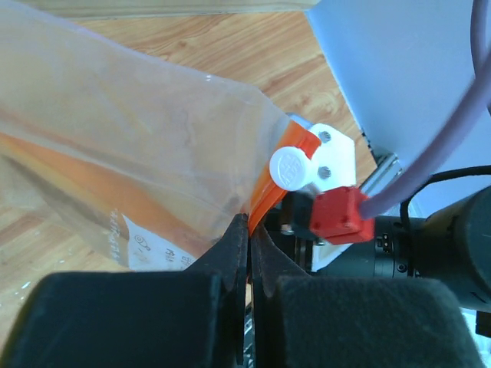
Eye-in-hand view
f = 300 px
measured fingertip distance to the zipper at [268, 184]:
3 cm.
